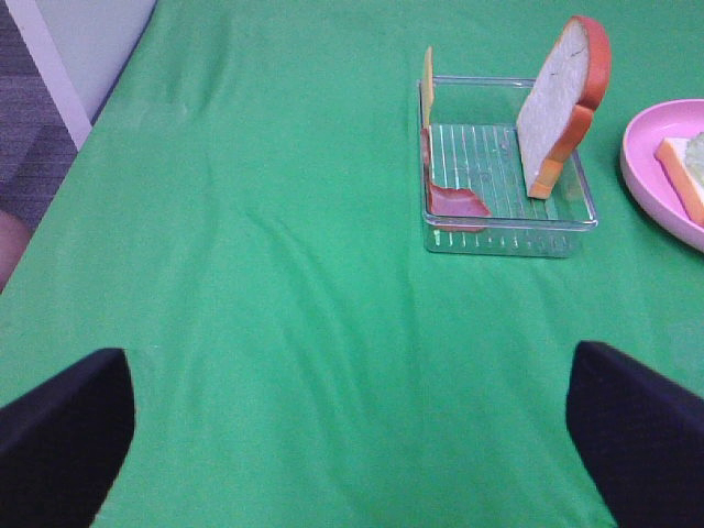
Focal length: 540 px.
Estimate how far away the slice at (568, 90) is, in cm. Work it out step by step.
True size ≈ 13.9 cm
Opposite edges: (524, 178), (601, 25)
Size in the image = sqrt((601 - 524)^2 + (178 - 25)^2) = 171 px
Depth = focal length * true size / size in the image = 540 * 13.9 / 171 = 43.9 cm
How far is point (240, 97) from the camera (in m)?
0.595
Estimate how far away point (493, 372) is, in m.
0.390
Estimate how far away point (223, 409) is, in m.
0.369
